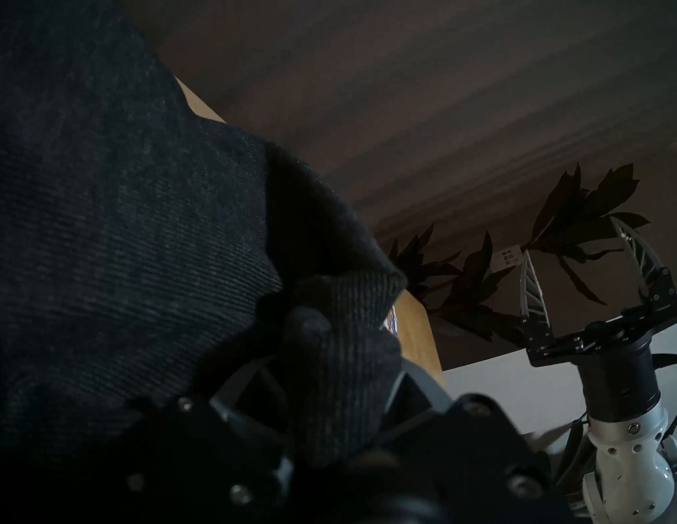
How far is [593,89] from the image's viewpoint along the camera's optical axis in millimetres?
855

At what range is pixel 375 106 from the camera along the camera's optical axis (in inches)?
33.51

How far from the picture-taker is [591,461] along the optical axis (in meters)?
0.85

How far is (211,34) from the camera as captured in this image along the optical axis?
63.6 cm

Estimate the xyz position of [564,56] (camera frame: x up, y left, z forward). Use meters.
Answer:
(0.566, -0.624, 0.754)

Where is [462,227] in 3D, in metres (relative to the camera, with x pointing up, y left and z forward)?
(0.157, -0.565, 1.442)

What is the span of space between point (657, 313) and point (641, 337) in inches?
1.16

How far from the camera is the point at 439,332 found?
1309 mm

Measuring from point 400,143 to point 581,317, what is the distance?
934 millimetres

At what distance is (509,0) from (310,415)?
0.94m

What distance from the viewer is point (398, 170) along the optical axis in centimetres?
107.5

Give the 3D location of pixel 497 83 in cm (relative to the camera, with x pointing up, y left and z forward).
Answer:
(49.4, -44.3, 82.3)

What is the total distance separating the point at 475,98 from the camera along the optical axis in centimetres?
86.1

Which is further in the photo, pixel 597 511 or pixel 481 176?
pixel 481 176

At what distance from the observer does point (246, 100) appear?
2.598 feet

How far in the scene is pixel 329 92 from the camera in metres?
0.80

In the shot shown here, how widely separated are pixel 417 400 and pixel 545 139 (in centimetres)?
126.3

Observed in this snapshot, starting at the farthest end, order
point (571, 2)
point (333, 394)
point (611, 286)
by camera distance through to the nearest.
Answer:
point (611, 286) → point (571, 2) → point (333, 394)

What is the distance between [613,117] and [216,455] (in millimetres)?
1451

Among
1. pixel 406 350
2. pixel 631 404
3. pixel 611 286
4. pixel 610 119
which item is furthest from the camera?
pixel 611 286

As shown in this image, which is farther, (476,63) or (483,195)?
(483,195)

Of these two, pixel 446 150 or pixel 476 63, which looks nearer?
pixel 476 63

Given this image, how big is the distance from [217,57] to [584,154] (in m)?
1.31
